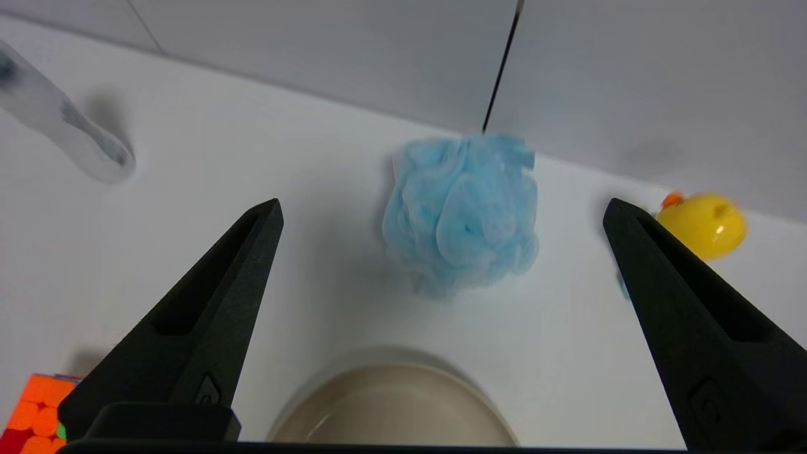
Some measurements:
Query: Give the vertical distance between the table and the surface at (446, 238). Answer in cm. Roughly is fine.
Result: 9cm
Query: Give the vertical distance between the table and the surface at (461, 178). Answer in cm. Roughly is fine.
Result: 10cm
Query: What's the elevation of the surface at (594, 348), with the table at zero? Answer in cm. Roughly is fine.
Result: 0cm
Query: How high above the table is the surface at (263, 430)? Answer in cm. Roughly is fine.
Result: 0cm
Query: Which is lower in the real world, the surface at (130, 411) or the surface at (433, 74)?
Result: the surface at (433, 74)
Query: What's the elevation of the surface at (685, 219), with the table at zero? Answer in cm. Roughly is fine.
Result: 10cm
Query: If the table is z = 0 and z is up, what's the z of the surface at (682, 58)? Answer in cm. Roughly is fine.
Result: 17cm
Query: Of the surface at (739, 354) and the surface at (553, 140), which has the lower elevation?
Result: the surface at (553, 140)
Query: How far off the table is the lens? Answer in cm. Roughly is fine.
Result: 38cm
